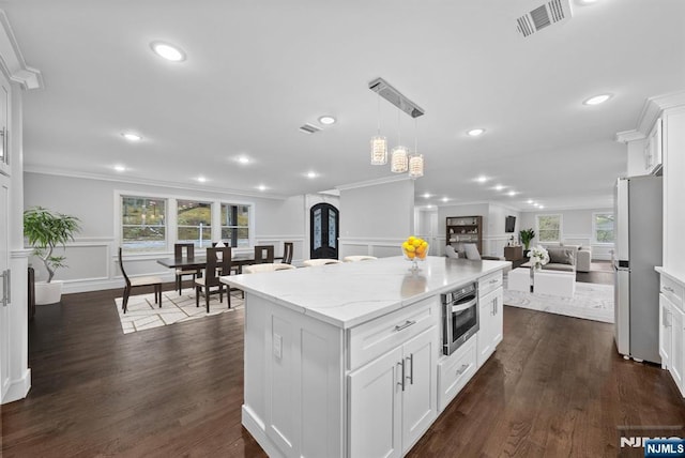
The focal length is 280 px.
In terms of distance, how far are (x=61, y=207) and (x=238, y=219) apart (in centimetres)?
360

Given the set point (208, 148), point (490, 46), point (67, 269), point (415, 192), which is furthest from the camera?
point (415, 192)

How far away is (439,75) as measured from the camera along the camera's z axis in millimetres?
2078

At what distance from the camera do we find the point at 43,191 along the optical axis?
5.19 metres

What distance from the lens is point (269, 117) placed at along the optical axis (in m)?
2.88

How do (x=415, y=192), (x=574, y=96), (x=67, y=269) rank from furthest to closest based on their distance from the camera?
(x=415, y=192) > (x=67, y=269) > (x=574, y=96)

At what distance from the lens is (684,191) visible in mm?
2324

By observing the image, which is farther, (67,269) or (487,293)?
(67,269)

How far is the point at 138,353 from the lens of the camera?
2801 mm

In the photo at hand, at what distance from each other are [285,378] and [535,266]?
222 inches

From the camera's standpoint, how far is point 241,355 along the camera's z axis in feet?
9.09

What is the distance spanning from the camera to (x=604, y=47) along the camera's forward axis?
5.69 feet

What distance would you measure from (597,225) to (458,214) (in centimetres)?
636

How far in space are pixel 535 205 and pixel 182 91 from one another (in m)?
14.3

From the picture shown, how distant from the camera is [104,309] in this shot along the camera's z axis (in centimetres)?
429

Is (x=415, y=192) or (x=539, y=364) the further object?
(x=415, y=192)

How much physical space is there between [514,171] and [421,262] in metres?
3.95

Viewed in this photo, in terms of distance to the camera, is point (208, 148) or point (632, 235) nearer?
point (632, 235)

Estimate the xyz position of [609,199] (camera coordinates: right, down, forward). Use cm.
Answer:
(984, -108, 1016)

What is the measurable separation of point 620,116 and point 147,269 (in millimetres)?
8312

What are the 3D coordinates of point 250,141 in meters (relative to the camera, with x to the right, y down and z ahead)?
(-1.22, -1.17, 3.68)

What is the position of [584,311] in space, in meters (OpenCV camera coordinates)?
(3.72, 1.27, 4.23)

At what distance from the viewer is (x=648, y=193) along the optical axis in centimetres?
260
